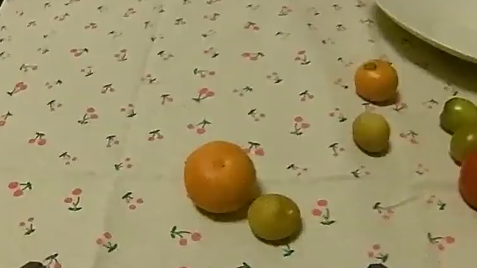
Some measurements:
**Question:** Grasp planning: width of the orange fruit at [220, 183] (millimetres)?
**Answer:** About 41 millimetres.

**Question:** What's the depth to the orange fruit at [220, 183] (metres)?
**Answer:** About 0.263 metres.

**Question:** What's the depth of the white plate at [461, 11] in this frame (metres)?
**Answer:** About 0.446 metres.

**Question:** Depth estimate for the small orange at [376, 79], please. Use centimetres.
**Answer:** About 33.8 centimetres.

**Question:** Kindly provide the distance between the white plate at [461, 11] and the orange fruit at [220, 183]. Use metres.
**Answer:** About 0.369 metres.

